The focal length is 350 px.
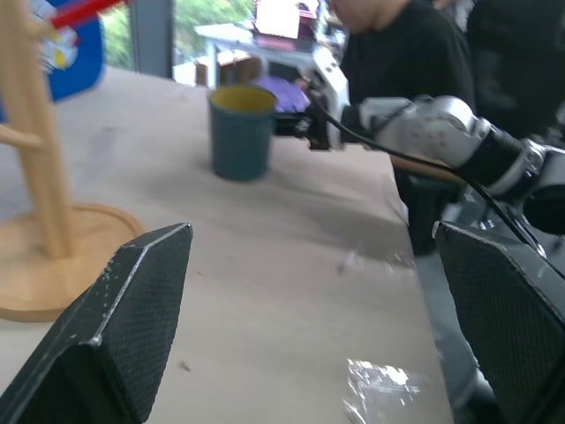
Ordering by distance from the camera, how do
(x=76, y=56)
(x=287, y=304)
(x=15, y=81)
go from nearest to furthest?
1. (x=15, y=81)
2. (x=287, y=304)
3. (x=76, y=56)

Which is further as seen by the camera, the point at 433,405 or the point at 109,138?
the point at 109,138

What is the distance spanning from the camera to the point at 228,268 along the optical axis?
11.46 inches

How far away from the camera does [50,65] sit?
45.0cm

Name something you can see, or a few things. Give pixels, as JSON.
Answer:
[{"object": "person", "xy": [397, 52]}]

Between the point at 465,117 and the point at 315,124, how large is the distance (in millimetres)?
151

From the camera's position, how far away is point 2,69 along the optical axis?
17.4 centimetres

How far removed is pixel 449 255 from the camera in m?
0.095

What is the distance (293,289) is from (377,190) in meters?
0.217

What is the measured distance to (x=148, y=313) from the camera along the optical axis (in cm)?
7.0

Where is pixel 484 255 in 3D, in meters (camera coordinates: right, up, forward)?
(0.045, -0.010, 0.078)

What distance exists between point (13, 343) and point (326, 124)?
1.062 feet

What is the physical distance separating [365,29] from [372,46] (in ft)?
0.146

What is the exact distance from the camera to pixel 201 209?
1.156ft

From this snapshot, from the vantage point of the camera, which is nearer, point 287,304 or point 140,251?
point 140,251

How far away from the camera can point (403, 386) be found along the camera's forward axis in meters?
0.231

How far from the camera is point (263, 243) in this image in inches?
12.80

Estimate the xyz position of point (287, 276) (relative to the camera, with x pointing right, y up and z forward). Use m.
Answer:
(0.004, -0.054, 0.295)
